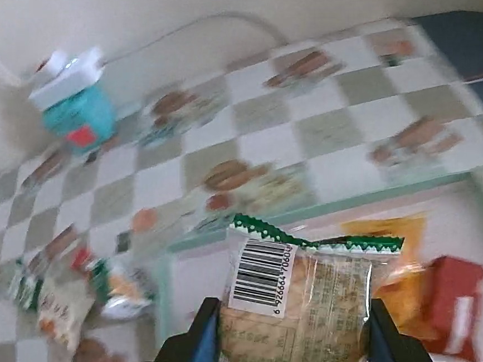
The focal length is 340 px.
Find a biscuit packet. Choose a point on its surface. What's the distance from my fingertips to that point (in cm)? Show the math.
Where the fingertips would meet: pixel (291, 309), depth: about 12.9 cm
Biscuit packet: pixel (293, 314), depth: about 10.4 cm
Ahead = object depth - fingertip depth = 10.4 - 12.9 = -2.5 cm
Right of the fingertips: about 0.0 cm
Down from the fingertips: about -0.5 cm
Total distance = sqrt(ahead^2 + right^2 + down^2) = sqrt((-2.5)^2 + 0.0^2 + (-0.5)^2) = 2.5 cm
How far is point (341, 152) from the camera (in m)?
0.34
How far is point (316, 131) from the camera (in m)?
0.36
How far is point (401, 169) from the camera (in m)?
0.32
